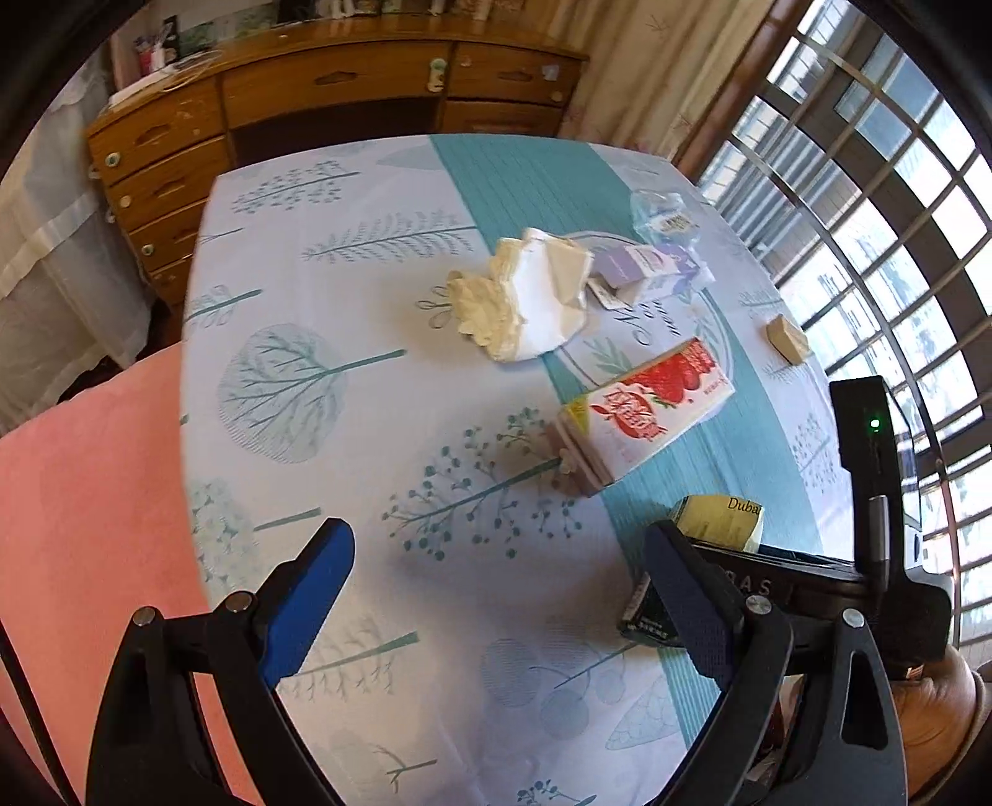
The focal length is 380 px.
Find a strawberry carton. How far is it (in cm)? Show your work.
Position in the image: (646, 408)
Edges: (620, 375), (668, 445)
Apparent span = sqrt((668 - 620)**2 + (445 - 375)**2) = 85 px
Actual span ~ 5.0 cm
Depth = focal length * actual span / apparent span = 380 * 5.0 / 85 = 22.4 cm
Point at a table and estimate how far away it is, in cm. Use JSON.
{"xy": [296, 205], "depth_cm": 26.9}
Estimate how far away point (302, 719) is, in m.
0.139
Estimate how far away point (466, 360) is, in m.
0.243
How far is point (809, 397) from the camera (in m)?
0.331
